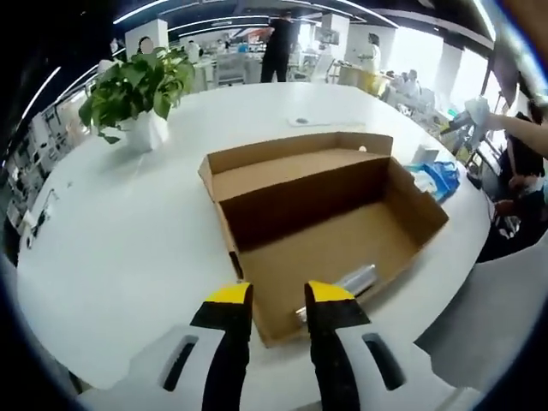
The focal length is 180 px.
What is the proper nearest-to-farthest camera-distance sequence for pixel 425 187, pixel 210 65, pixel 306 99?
1. pixel 425 187
2. pixel 306 99
3. pixel 210 65

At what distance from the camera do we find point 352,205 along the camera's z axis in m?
0.30

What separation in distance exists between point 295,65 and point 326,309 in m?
4.50

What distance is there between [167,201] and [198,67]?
2952mm

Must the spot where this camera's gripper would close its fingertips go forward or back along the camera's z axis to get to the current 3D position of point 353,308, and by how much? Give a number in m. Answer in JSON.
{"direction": "back", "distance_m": 0.048}

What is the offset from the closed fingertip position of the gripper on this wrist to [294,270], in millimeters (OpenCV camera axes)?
(22, 38, 106)

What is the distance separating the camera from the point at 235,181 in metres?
0.24

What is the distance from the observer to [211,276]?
219 mm

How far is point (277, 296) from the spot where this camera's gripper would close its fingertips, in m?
0.10

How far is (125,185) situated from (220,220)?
36.4cm

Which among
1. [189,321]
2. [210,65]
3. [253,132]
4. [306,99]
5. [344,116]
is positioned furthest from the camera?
[210,65]

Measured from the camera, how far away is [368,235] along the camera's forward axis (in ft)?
0.87

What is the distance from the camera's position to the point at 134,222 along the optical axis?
0.26m

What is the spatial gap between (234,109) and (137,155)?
37.6 centimetres

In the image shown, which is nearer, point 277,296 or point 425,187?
point 277,296

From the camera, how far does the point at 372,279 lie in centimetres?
19.6

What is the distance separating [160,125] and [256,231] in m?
0.44

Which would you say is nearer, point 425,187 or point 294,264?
point 294,264

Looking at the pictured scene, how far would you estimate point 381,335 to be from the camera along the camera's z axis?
0.05 m

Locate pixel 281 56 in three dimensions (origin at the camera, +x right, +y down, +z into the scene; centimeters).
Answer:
(1.0, -208.6, 192.1)

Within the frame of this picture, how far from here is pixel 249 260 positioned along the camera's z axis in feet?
0.77

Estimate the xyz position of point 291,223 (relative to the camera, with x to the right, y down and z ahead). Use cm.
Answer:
(1.7, 2.8, 27.2)

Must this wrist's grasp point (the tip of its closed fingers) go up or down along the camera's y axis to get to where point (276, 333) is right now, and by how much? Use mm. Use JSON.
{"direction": "down", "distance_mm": 102}

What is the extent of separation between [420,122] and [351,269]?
12.916 ft

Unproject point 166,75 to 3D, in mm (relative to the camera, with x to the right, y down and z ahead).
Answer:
(-297, -334, 310)

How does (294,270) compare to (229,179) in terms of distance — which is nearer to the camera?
(294,270)

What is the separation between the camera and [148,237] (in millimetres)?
247
